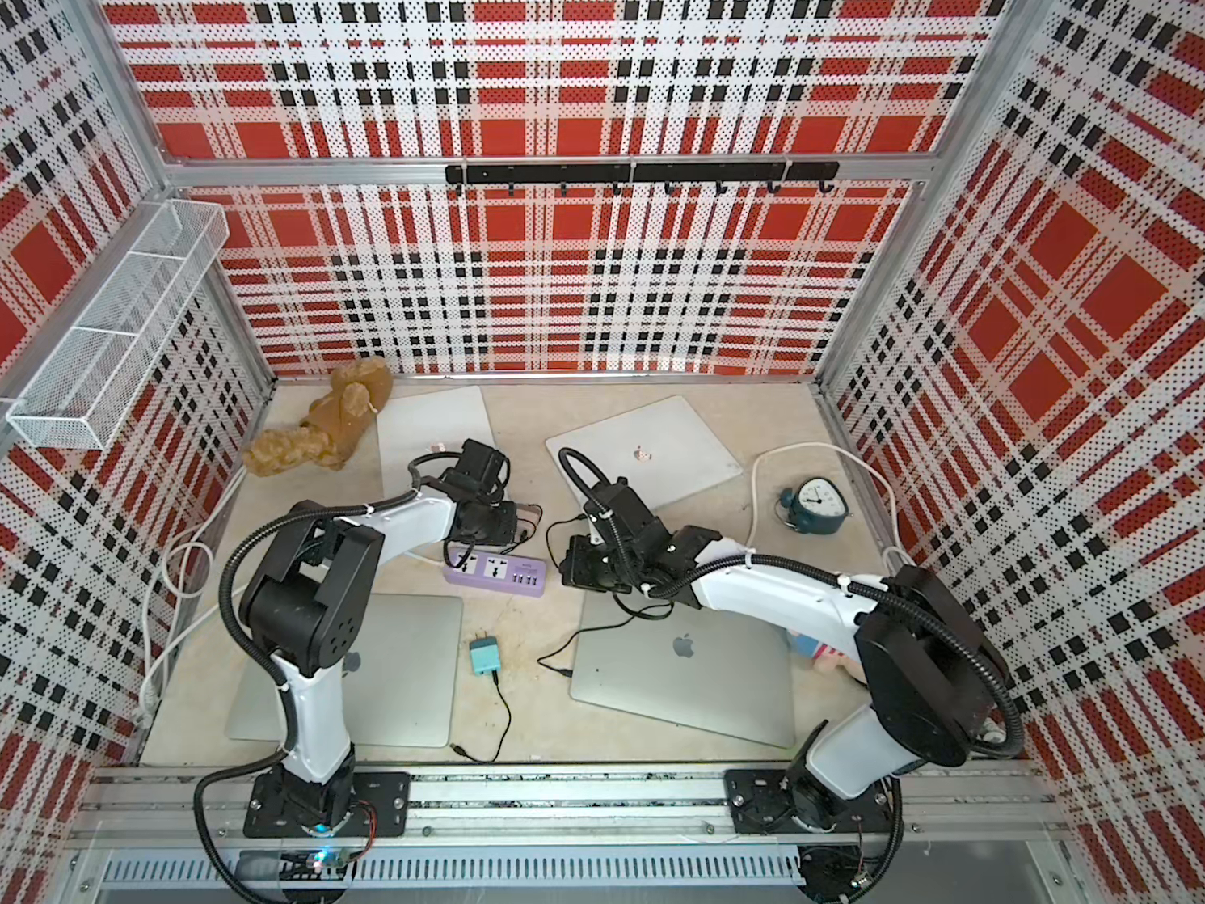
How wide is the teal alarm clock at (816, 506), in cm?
10.2
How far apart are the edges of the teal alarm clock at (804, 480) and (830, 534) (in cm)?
9.7
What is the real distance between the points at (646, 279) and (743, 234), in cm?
18.2
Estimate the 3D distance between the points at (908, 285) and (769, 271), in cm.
22.6
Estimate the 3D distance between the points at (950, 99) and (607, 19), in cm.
51.7
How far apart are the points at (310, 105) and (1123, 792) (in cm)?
132.9
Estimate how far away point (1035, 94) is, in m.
0.768
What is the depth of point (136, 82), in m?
0.821
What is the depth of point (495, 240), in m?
1.044
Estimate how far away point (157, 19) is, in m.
0.771
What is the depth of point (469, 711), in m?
0.828
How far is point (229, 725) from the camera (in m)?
0.816
